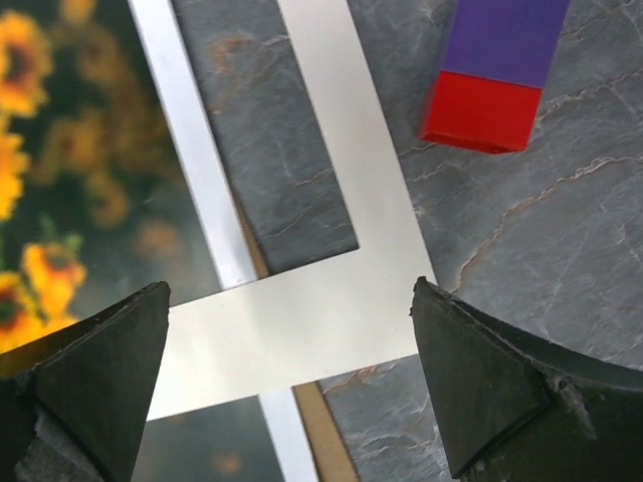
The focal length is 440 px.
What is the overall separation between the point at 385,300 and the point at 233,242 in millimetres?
69

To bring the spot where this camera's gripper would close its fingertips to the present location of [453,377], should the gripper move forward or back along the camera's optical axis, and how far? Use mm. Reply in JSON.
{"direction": "back", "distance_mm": 37}

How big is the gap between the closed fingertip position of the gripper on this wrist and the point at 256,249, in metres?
0.04

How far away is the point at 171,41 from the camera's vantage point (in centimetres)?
17.6

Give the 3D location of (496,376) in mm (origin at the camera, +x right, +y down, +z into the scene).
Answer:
(35, 27, 90)

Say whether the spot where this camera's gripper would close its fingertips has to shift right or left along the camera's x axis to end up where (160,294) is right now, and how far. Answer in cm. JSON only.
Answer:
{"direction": "left", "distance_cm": 4.0}

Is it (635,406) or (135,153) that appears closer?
(635,406)

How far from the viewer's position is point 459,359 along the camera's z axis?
10.9cm

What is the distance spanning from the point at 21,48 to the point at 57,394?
17.8cm

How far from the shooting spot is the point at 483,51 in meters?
0.14

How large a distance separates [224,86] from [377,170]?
2.84 inches

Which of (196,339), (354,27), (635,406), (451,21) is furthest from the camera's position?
(196,339)

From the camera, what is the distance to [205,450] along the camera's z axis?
0.671ft

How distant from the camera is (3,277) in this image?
0.20 meters

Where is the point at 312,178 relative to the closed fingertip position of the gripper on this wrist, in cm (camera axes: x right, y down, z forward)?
(0.7, -4.3, 3.2)

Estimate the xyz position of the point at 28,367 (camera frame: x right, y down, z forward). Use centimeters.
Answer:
(-5.2, 2.2, 7.4)

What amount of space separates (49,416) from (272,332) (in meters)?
0.12

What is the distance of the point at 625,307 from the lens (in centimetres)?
17.6

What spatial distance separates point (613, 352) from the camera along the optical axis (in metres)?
0.18

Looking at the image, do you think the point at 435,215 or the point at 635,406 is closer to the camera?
the point at 635,406

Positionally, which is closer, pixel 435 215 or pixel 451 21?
pixel 451 21

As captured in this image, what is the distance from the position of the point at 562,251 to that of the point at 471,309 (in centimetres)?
8.1

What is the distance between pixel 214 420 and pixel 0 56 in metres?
0.19

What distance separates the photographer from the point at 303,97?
17.6 centimetres

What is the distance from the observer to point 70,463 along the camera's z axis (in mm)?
80

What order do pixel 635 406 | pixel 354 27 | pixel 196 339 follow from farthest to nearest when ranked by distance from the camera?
pixel 196 339 → pixel 354 27 → pixel 635 406

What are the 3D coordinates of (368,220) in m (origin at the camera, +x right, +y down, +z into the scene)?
(0.019, -0.008, 0.180)
